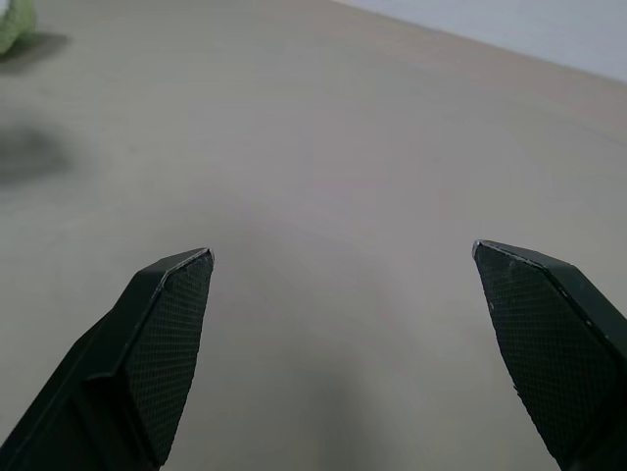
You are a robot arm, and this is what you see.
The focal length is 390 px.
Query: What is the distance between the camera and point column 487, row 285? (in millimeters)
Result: 96 millimeters.
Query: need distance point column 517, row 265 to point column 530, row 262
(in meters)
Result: 0.003 meters.
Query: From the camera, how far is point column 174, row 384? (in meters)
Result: 0.075 meters.
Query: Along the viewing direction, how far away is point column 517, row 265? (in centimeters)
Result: 8.3 centimeters.
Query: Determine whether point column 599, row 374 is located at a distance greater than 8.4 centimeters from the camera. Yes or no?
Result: No.
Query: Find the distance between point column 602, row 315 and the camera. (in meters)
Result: 0.064 meters.
